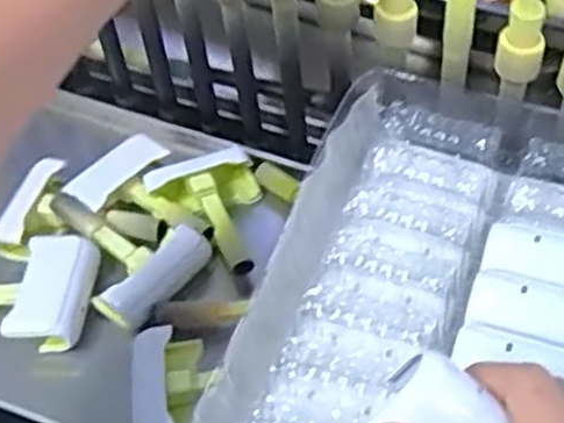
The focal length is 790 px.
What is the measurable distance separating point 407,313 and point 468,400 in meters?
0.103

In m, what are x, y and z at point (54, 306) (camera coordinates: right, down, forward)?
(-0.136, 0.059, 0.512)

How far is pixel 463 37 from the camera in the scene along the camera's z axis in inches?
17.63

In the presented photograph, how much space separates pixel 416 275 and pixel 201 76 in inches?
13.11

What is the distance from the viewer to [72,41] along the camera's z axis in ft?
1.103

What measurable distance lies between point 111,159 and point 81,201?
3.9 centimetres

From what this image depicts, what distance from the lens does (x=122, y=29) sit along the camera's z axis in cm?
73.7

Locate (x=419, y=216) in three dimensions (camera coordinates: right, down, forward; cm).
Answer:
(7.0, 0.3, 39.4)

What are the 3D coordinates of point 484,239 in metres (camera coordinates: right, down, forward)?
(0.101, 0.014, 0.384)

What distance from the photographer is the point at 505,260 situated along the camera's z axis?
0.370 metres

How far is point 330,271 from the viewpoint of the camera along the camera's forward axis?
0.376 metres

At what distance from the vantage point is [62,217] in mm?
558

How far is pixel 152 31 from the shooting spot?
0.615 meters

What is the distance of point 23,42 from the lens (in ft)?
1.062

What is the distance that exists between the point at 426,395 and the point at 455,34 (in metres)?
0.253

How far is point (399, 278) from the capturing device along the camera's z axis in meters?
0.374
